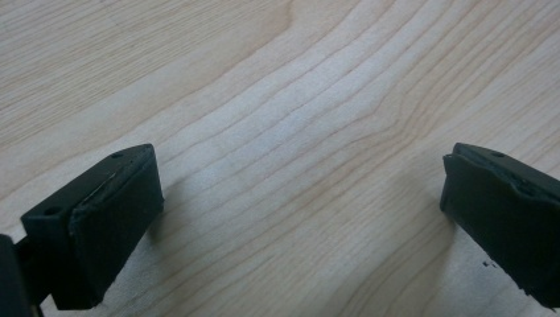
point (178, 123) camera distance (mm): 107
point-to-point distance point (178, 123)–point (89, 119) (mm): 34
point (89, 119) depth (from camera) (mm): 107
